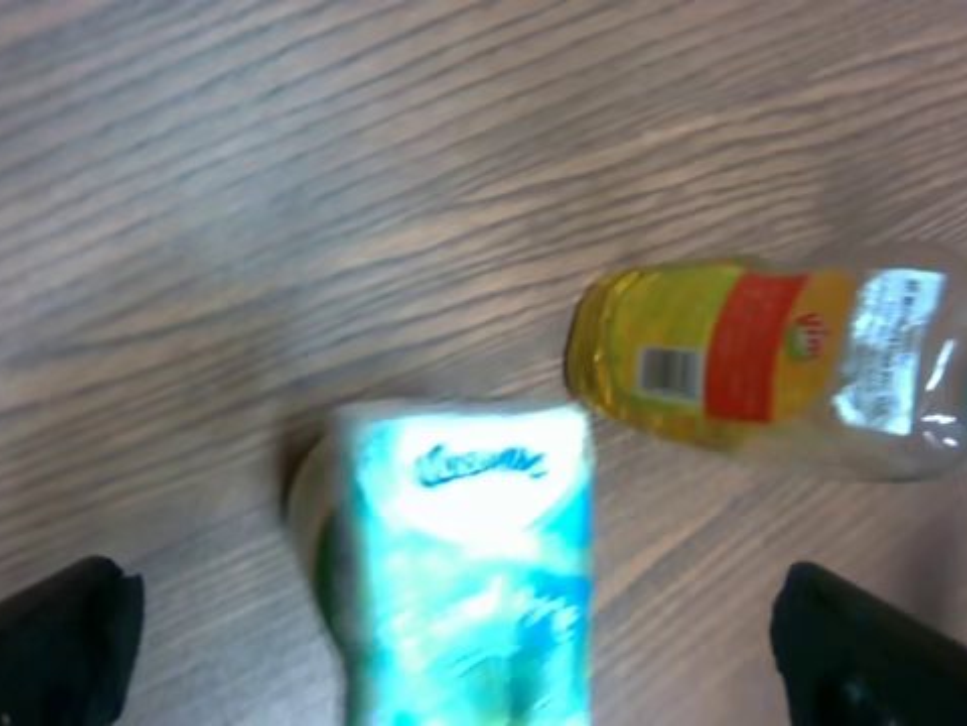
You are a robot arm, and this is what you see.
How much approach distance remains between the fingertips and the pale green packet? 1.2 inches along the approach axis.
up or down, gripper frame, gripper line to the bottle at pixel (865,364), how far Target offset 0.4 inches up.
Looking at this photo, what's the depth of the bottle at pixel (865,364)? Its depth is about 5.6 inches.
